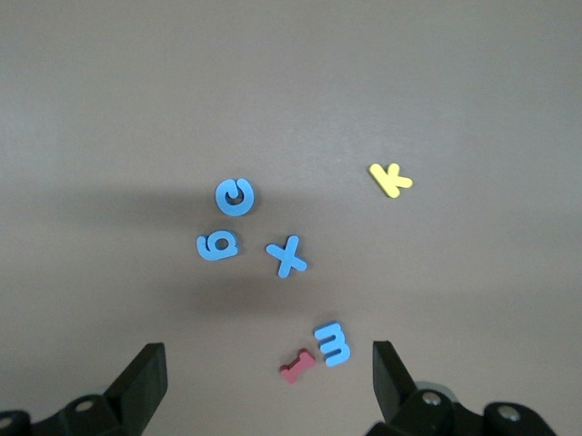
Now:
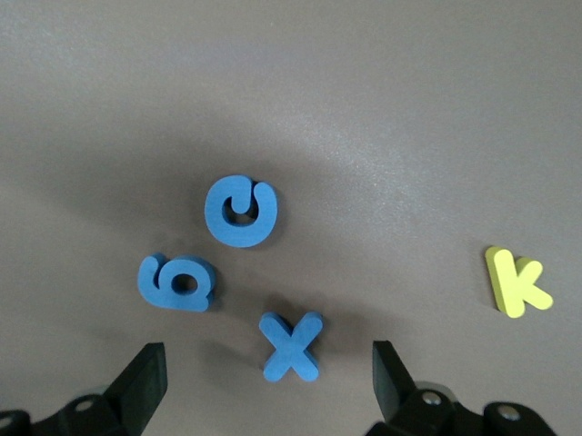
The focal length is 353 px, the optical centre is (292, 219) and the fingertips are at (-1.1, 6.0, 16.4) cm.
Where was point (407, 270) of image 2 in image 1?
[331, 194]
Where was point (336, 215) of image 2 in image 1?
[283, 181]
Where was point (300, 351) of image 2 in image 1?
[293, 256]
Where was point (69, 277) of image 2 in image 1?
[163, 263]
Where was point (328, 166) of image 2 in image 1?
[269, 157]
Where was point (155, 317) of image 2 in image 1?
[213, 266]
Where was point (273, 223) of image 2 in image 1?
[253, 197]
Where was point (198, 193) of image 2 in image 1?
[211, 196]
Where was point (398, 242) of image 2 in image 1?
[321, 182]
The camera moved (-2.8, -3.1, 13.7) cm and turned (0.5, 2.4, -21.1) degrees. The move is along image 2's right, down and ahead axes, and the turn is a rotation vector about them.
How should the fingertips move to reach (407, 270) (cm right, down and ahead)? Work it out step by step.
In image 1: (331, 194)
Lens distortion: small
Without the rotation = (331, 194) rotated by (-0.5, -2.4, 21.1) degrees = (322, 210)
Shift in x = 322 − 407 = -85 px
Pixels from centre = 322 − 292 = 30 px
Depth = (focal length × move right − pixels from centre × move ahead) ÷ shift = (353 × (-2.8) − 30 × 13.7) ÷ (-85) = (-988.4 − 411) ÷ (-85) = -1399.4 ÷ (-85) = 16.5 cm
Right of the camera = (x − centre x) × depth ÷ focal length = (407 − 292) × 16.5 ÷ 353 = 5.4 cm
Down from the camera = (y − centre y) × depth ÷ focal length = (270 − 219) × 16.5 ÷ 353 = 2.4 cm
Offset = (right, down, depth) − fingertips = (5.4, 2.4, 16.5) − (-1.1, 6.0, 16.4) = (6.5, -3.6, 0.1) cm
Between the fingers? no
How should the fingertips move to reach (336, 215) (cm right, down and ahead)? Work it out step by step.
In image 1: (283, 181)
Lens distortion: small
Without the rotation = (283, 181) rotated by (-0.5, -2.4, 21.1) degrees = (282, 181)
Shift in x = 282 − 336 = -54 px
Pixels from centre = 282 − 292 = -10 px
Depth = (focal length × move right − pixels from centre × move ahead) ÷ shift = (353 × (-2.8) − (-10) × 13.7) ÷ (-54) = (-988.4 − (-137)) ÷ (-54) = -851.4 ÷ (-54) = 15.8 cm
Right of the camera = (x − centre x) × depth ÷ focal length = (336 − 292) × 15.8 ÷ 353 = 2.0 cm
Down from the camera = (y − centre y) × depth ÷ focal length = (215 − 219) × 15.8 ÷ 353 = -0.2 cm
Offset = (right, down, depth) − fingertips = (2.0, -0.2, 15.8) − (-1.1, 6.0, 16.4) = (3.1, -6.2, -0.6) cm
Between the fingers? no
